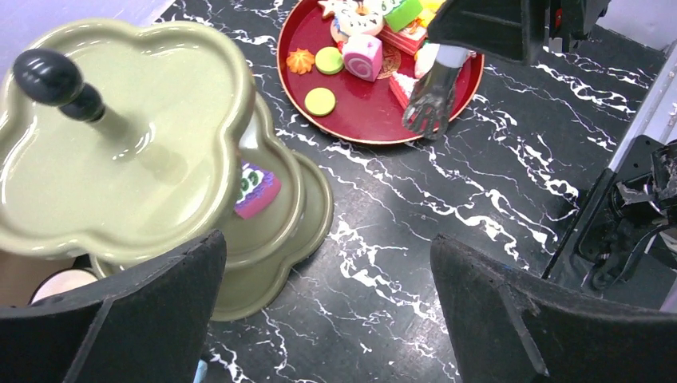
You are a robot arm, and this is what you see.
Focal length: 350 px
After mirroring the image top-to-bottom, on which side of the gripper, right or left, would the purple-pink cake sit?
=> left
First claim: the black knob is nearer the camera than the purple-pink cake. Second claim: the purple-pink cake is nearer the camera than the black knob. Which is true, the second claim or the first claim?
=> the first claim
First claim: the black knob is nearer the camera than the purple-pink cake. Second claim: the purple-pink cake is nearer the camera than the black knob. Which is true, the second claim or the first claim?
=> the first claim
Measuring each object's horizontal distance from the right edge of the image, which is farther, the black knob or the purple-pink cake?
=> the black knob
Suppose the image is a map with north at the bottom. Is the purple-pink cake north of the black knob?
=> yes
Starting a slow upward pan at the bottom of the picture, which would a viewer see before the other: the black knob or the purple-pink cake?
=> the purple-pink cake
